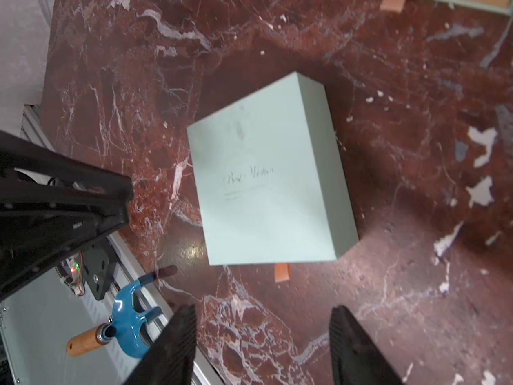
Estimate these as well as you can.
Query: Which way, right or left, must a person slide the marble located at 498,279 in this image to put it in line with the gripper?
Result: Left
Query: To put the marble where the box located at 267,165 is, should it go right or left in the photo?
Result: Left
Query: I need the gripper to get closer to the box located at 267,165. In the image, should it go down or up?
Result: Up
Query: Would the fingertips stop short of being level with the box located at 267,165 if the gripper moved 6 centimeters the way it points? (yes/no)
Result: Yes
